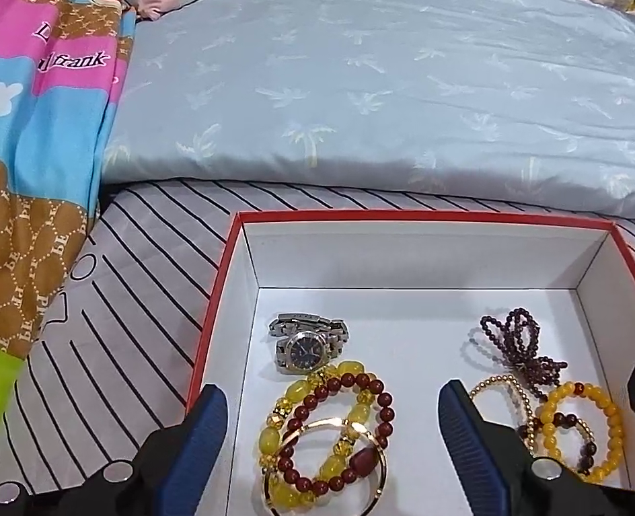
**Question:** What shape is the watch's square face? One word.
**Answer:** Round

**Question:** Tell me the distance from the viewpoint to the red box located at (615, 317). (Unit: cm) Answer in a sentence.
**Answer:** That's 20 cm.

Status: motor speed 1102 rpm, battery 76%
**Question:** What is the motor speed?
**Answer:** 1102 rpm

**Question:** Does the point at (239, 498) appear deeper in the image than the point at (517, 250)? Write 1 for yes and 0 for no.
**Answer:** 0

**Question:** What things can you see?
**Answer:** A watch, beaded bracelets, a gold-coloured bangle, an open box, patterned fabrics and gripper fingers.

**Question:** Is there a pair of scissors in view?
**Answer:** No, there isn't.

